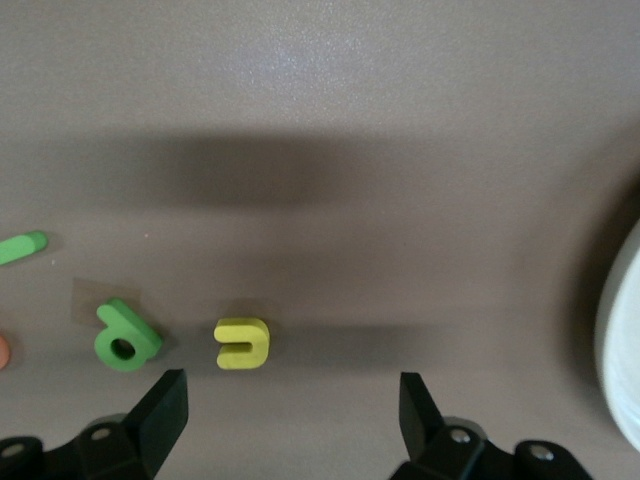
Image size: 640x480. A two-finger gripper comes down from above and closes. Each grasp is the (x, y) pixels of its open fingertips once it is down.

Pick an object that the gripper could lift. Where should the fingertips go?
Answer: [[90, 363], [157, 303]]

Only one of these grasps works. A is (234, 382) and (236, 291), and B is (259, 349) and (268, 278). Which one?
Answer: A

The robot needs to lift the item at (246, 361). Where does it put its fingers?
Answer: [[196, 339], [292, 338]]

